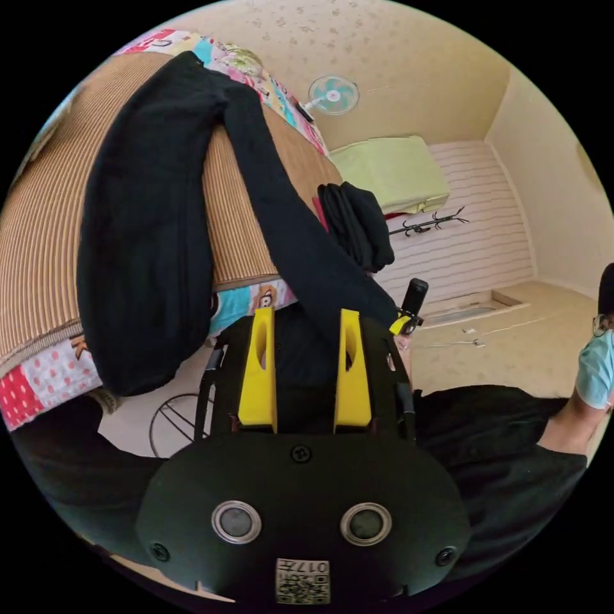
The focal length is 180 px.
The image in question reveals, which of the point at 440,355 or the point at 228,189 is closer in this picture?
the point at 228,189

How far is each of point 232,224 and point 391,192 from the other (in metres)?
1.920

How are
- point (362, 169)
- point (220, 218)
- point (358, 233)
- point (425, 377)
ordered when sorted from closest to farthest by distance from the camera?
point (220, 218)
point (358, 233)
point (425, 377)
point (362, 169)

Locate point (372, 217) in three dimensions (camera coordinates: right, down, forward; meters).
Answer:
(0.205, -0.317, 0.524)

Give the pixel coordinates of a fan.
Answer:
[332, 94]

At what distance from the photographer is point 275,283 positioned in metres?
0.308

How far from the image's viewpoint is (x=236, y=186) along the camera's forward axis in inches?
9.97

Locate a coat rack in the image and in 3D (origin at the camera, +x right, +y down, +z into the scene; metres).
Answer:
[428,224], at (1.300, -0.979, 1.586)

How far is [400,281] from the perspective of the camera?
2086mm

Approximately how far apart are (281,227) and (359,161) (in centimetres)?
198.0

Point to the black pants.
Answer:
(147, 211)

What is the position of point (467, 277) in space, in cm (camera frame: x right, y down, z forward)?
(195.0, -44.9, 169.9)

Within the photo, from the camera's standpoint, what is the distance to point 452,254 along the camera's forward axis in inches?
67.20

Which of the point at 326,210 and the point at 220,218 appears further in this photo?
the point at 326,210

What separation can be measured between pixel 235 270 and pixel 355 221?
43.7 centimetres

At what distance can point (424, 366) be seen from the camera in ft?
2.962

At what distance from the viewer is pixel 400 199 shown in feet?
4.885

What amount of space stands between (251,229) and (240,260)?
6.9 centimetres

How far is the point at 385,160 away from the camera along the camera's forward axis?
1393 millimetres

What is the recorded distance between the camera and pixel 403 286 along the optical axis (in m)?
2.087
